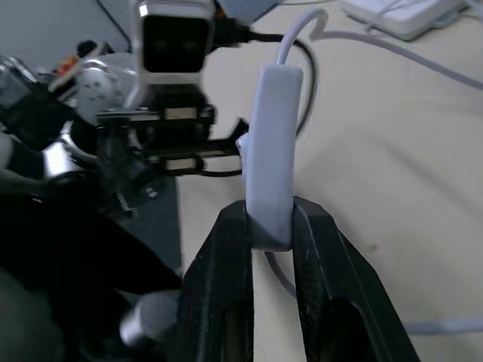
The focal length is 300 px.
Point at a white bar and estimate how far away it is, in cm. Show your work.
Location: (270, 170)
Opposite edges: (263, 249), (274, 66)
Apparent size = √((274 − 263)² + (249 − 66)²) = 183 px
True size ≈ 5.7 cm
Distance from the camera = focal length × true size ÷ apparent size = 300 × 5.7 ÷ 183 = 9.3 cm
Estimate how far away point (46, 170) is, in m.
0.321
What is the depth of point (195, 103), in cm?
19.2
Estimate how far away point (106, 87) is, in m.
0.252
